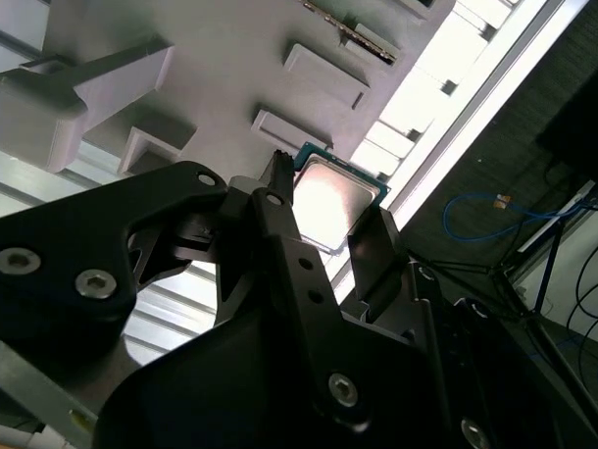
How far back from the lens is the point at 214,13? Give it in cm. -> 24.1 cm.
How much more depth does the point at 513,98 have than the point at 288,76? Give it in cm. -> 83.0 cm.
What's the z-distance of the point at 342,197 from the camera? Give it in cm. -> 15.2 cm.
